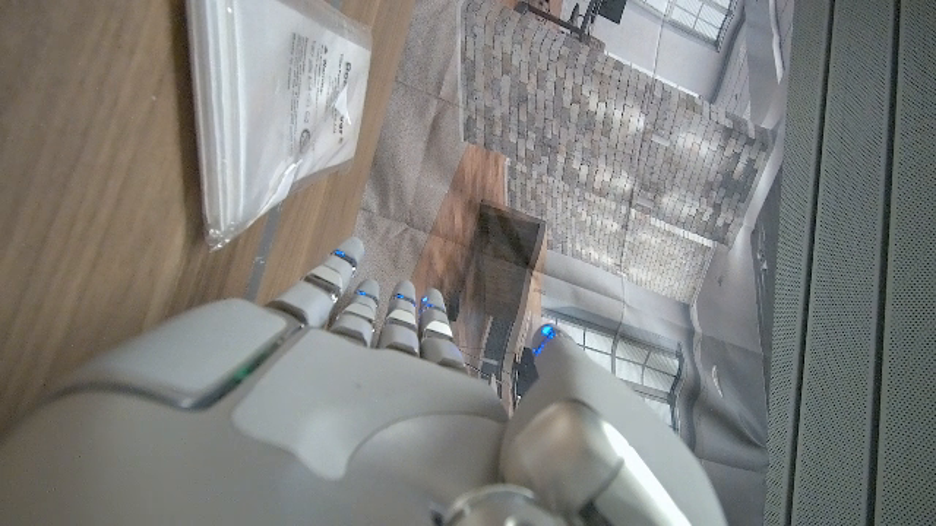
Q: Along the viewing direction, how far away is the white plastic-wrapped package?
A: Approximately 18.2 cm.
